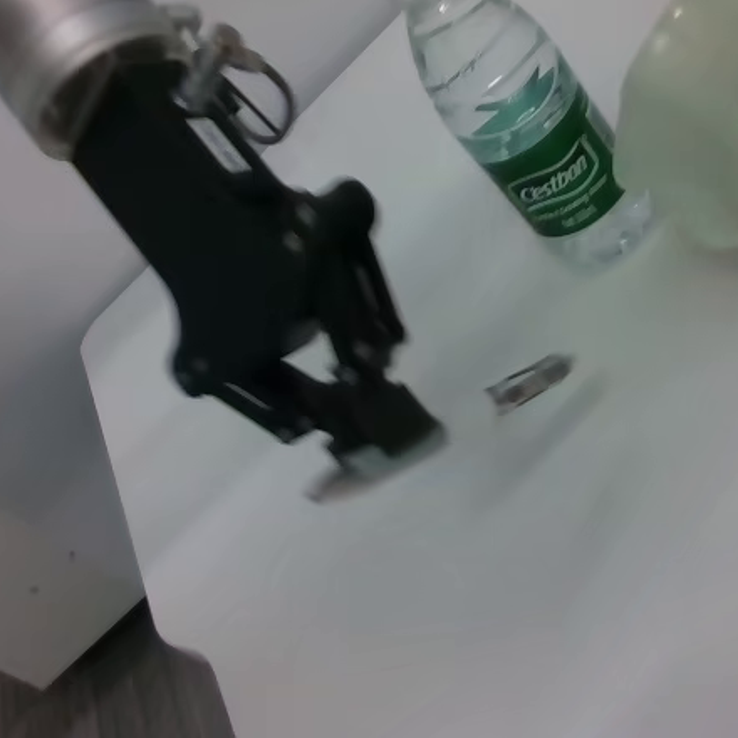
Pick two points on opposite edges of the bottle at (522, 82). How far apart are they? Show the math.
Real size ≈ 5.8 cm
Endpoints: (452, 130), (562, 57)
Apparent size = sqrt((562 - 452)^2 + (130 - 57)^2) = 132 px
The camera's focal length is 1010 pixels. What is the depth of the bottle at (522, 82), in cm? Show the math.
Depth = focal length * real size / apparent size = 1010 * 5.8 / 132 = 44.4 cm
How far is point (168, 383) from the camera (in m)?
0.70
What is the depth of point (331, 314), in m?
0.34
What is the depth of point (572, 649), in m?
0.38
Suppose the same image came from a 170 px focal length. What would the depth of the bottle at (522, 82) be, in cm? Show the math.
Depth = focal length * real size / apparent size = 170 * 5.8 / 132 = 7.5 cm
